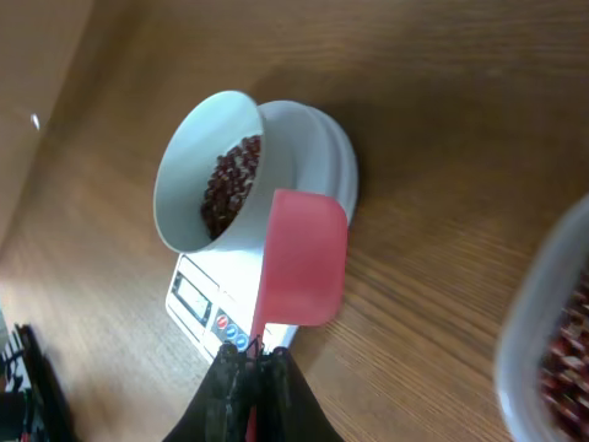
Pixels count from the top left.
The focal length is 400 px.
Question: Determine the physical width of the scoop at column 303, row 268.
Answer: 2.3 centimeters

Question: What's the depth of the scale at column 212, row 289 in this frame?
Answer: 34.2 centimeters

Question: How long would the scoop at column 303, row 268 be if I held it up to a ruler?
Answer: 3.8 centimeters

